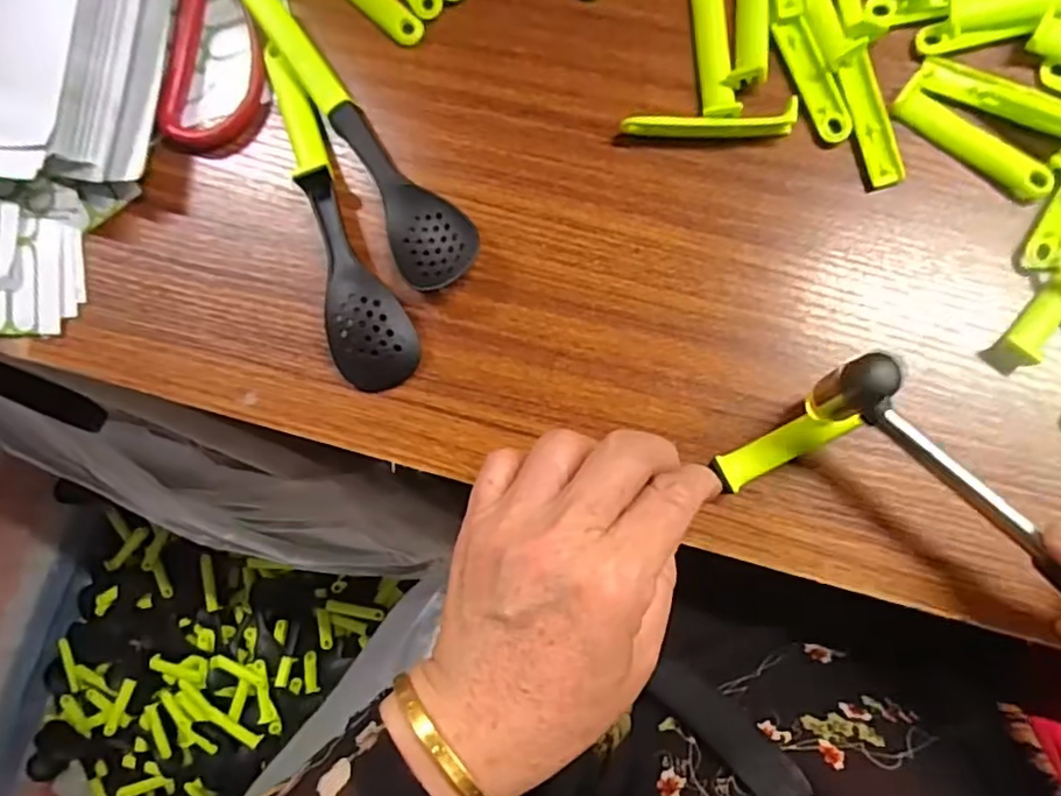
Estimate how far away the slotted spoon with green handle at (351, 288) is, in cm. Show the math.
Edge pixels: (264, 47), (411, 377)
True span ≈ 16.9 cm
Span in pixels = sqrt((411 - 264)^2 + (377 - 47)^2) = 361 px
Focal length ≈ 700 px
Depth = focal length * true span / span in pixels = 700 * 16.9 / 361 = 32.8 cm
